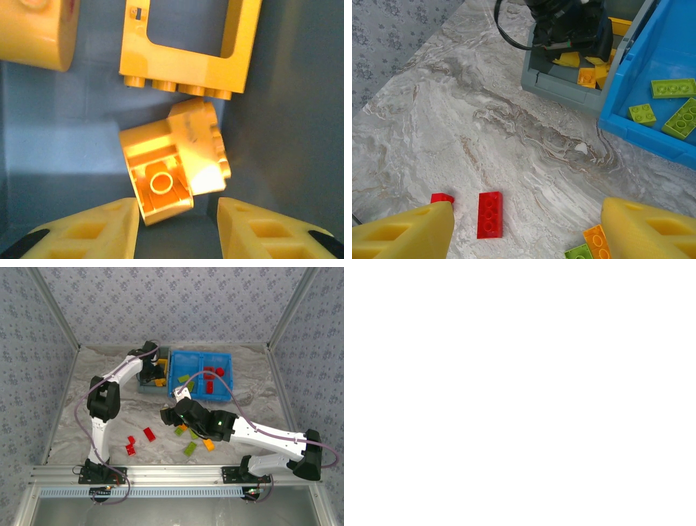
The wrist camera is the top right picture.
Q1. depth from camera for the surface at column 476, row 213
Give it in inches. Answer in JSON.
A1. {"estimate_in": 13.1}

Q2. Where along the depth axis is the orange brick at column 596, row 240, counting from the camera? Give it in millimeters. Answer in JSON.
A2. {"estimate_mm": 259}

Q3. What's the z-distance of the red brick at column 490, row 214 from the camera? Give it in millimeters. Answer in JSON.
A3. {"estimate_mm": 307}

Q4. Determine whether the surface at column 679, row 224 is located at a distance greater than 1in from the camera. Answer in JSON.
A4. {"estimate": true}

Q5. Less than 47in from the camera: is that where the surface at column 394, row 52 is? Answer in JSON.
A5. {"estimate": true}

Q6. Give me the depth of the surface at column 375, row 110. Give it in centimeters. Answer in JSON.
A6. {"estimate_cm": 50.4}

